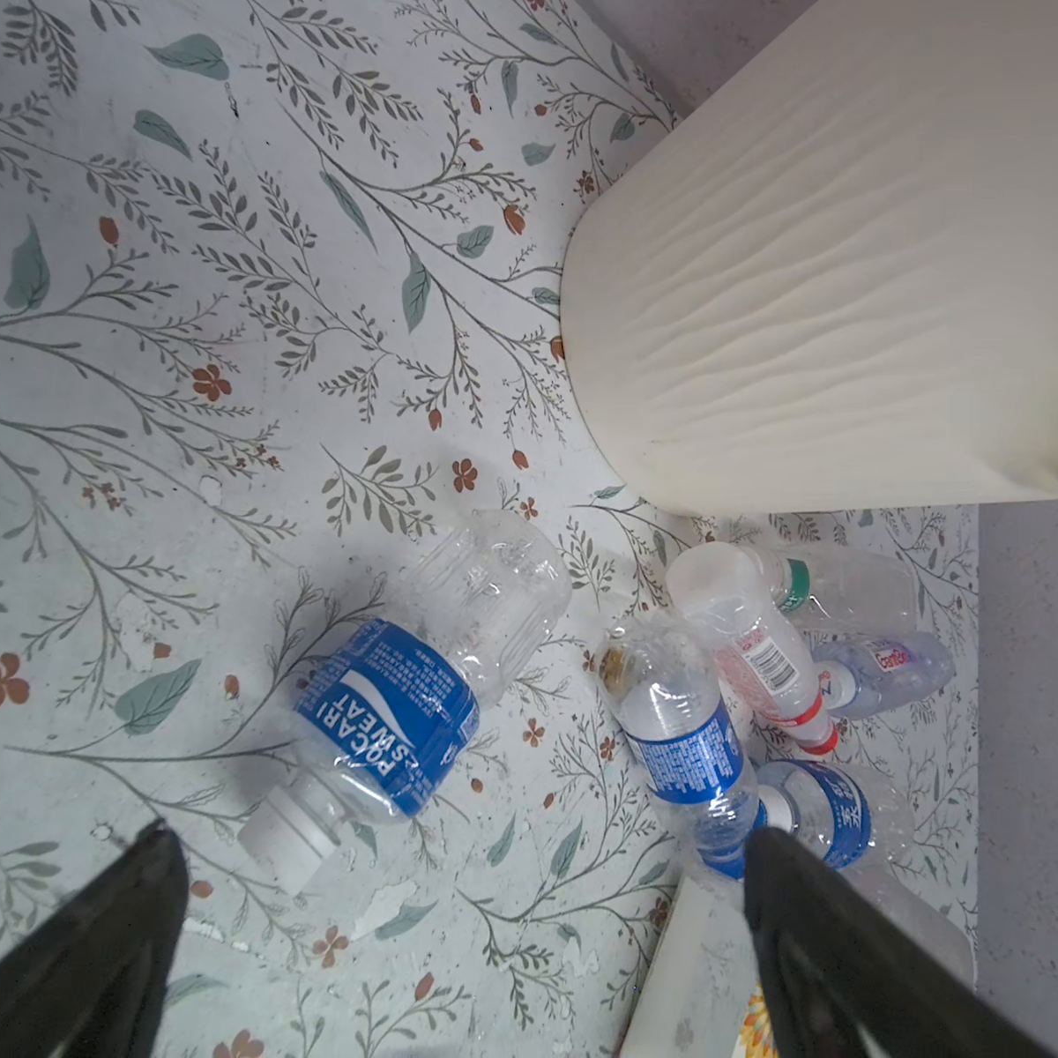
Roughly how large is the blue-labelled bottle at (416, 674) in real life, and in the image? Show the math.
True span ~ 19.5 cm
Edges: (272, 875), (527, 523)
Span in the image = sqrt((527 - 272)**2 + (875 - 523)**2) = 435 px
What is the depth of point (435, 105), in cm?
32.5
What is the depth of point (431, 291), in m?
0.312
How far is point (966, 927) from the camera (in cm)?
60.2
